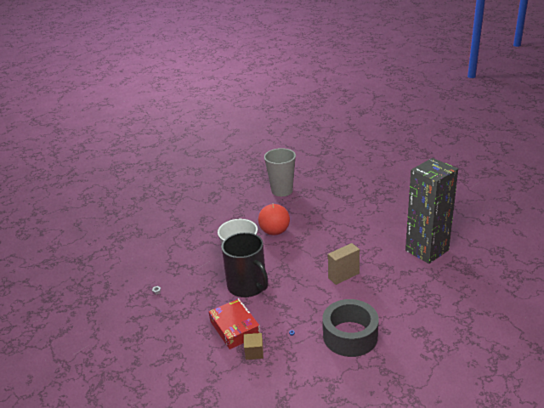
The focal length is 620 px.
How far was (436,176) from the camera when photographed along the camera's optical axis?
124.4 cm

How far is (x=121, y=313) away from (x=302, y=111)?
101.4 cm

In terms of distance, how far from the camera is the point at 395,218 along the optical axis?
149.7cm

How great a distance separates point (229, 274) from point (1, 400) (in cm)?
48.0

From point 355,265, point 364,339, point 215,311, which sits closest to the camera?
point 364,339

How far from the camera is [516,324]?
118.2cm

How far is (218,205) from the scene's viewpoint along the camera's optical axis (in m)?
1.599

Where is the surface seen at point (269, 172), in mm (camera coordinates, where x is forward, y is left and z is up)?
(1584, 8, 80)

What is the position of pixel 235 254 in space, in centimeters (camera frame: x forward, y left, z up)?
(133.1, 7.8, -10.9)

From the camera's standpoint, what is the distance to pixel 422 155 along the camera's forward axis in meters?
1.743

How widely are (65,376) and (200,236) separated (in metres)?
0.470

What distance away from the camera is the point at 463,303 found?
1238 millimetres

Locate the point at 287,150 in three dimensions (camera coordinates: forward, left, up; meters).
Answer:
(1.606, -0.041, 0.139)

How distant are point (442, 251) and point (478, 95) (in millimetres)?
890

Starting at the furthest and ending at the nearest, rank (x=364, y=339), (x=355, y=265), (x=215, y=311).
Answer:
(x=355, y=265) → (x=215, y=311) → (x=364, y=339)

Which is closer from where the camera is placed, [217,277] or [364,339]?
[364,339]

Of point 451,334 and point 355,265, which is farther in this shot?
point 355,265

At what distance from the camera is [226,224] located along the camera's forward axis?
139.4cm

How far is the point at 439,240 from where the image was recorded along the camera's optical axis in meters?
1.333

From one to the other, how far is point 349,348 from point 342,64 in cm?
148.6

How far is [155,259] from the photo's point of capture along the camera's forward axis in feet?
4.672

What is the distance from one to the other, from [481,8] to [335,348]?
55.45 inches
